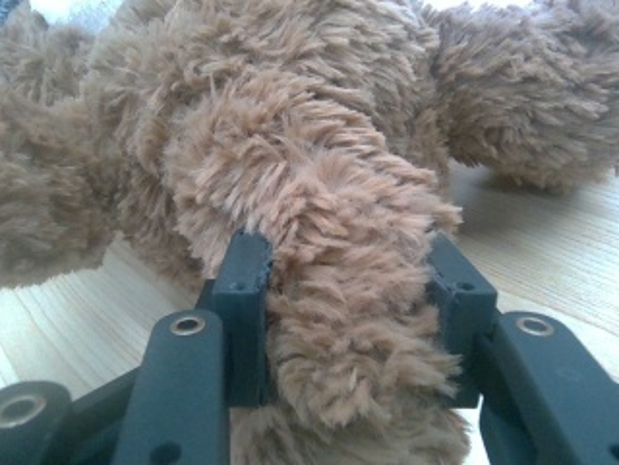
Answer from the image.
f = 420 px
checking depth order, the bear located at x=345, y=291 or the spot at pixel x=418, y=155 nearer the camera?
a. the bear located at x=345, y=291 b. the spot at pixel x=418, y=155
a. the bear located at x=345, y=291

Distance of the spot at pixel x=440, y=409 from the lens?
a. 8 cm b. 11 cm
a. 8 cm

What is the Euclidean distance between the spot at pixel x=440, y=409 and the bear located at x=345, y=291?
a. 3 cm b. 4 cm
a. 3 cm

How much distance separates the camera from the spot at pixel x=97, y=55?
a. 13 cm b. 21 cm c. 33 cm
a. 13 cm

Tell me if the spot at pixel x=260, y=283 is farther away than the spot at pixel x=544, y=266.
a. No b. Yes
a. No

